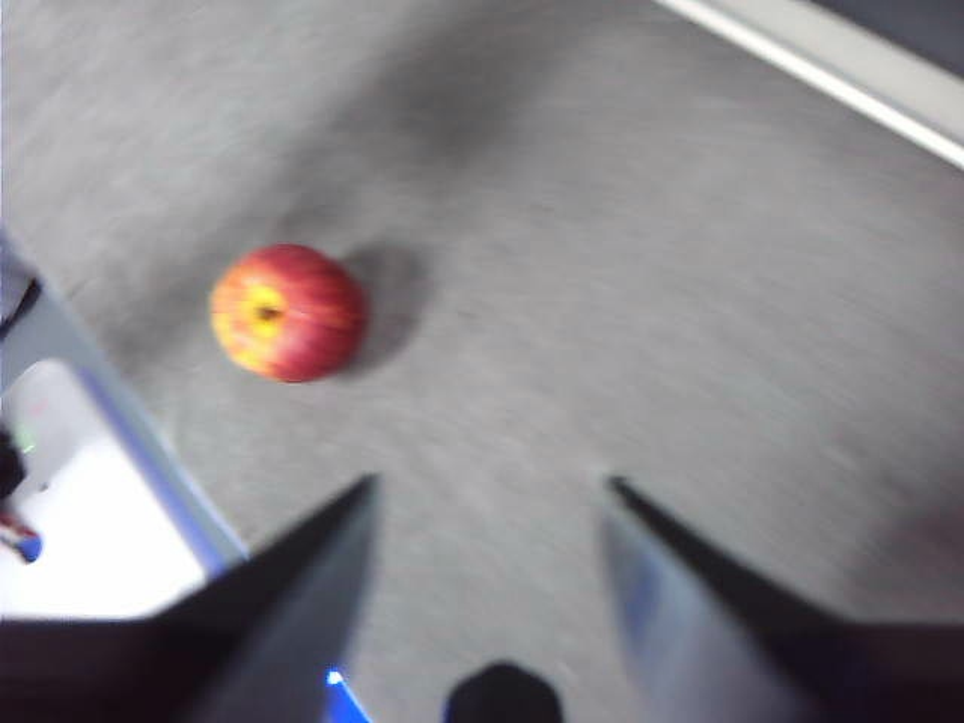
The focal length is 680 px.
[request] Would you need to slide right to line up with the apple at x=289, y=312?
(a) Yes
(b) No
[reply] (b) No
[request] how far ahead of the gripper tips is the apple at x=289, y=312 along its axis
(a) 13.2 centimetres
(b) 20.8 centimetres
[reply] (b) 20.8 centimetres
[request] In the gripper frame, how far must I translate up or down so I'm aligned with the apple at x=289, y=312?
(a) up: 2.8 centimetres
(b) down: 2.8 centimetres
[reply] (b) down: 2.8 centimetres
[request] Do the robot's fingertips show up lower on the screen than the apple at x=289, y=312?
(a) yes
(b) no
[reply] (a) yes
